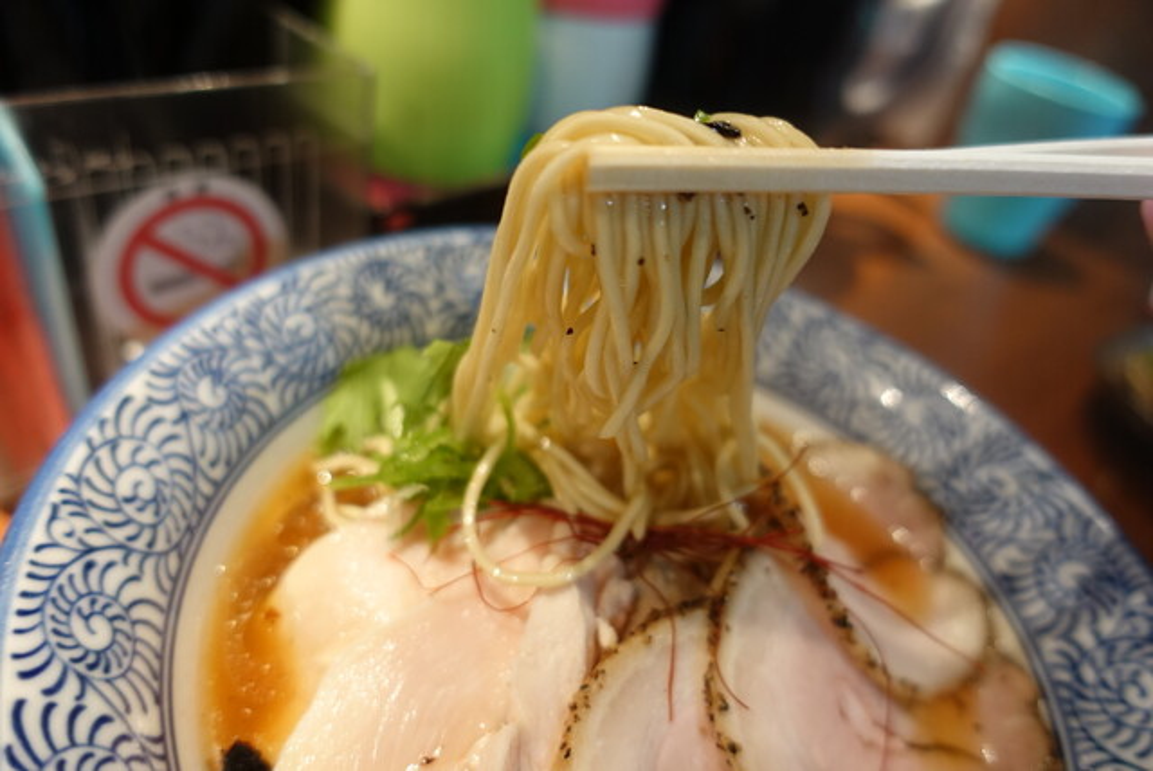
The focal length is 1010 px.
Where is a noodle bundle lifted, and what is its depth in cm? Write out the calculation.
Position in the image: (633, 325)
Opposite edges: (564, 577), (687, 119)
Span in pixels = √((687 − 564)² + (577 − 119)²) = 474 px
True span ≈ 11.0 cm
Depth = focal length × true span ÷ span in pixels = 1010 × 11.0 ÷ 474 = 23.4 cm
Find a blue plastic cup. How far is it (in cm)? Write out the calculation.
Position in the image: (1025, 117)
Opposite edges: (975, 247), (1074, 56)
Span in pixels = √((1074 − 975)² + (247 − 56)²) = 215 px
True span ≈ 9.5 cm
Depth = focal length × true span ÷ span in pixels = 1010 × 9.5 ÷ 215 = 44.6 cm
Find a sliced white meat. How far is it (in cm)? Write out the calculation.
Position in the image: (384, 586)
Opposite edges: (280, 618), (550, 535)
Span in pixels = √((550 − 280)² + (618 − 535)²) = 282 px
True span ≈ 7.2 cm
Depth = focal length × true span ÷ span in pixels = 1010 × 7.2 ÷ 282 = 25.8 cm
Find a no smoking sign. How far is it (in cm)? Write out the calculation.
Position in the image: (182, 251)
Opposite edges: (94, 298), (271, 202)
Span in pixels = √((271 − 94)² + (298 − 202)²) = 201 px
True span ≈ 6.2 cm
Depth = focal length × true span ÷ span in pixels = 1010 × 6.2 ÷ 201 = 31.2 cm
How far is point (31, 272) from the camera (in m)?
0.261
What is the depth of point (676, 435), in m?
0.278
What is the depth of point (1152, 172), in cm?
21.1
